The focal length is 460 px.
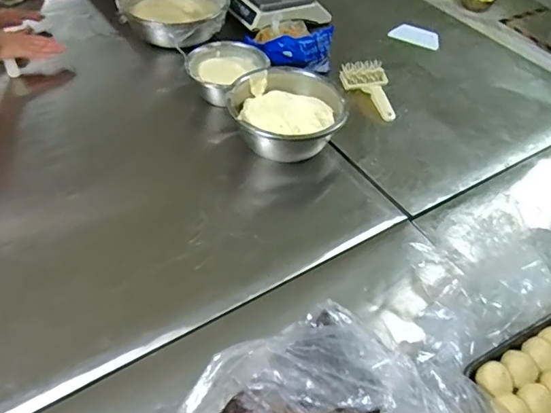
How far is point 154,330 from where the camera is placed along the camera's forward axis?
2.347 feet

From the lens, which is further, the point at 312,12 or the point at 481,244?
the point at 312,12

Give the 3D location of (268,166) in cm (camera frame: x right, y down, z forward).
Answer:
(-1.6, -8.9, 103.8)

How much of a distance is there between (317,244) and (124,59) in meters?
0.785

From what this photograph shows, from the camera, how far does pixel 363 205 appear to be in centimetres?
93.7

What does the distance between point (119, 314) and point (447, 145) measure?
81.8 cm

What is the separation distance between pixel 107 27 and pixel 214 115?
1.518 feet

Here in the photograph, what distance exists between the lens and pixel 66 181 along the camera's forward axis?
0.909 metres

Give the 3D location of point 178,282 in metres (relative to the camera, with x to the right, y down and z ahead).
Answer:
(-0.161, 0.127, 0.769)

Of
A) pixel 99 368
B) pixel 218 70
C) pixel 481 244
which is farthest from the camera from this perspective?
pixel 218 70

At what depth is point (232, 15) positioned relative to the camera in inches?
50.65

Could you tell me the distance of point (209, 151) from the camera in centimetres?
109.8

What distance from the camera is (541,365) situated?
0.669 meters

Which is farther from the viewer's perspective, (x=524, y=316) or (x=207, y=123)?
(x=207, y=123)

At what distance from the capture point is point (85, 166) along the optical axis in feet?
3.065

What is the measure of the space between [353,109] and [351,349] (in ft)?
2.315

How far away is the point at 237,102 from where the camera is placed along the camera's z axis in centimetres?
104.3

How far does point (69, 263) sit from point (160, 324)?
0.607 feet

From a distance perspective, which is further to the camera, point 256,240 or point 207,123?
point 207,123

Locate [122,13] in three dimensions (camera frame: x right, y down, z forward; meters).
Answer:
(-0.433, -0.546, 1.304)

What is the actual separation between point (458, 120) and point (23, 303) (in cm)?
103.3

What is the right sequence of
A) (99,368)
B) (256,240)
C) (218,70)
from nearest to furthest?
(99,368) < (256,240) < (218,70)

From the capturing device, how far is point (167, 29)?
1.199 m
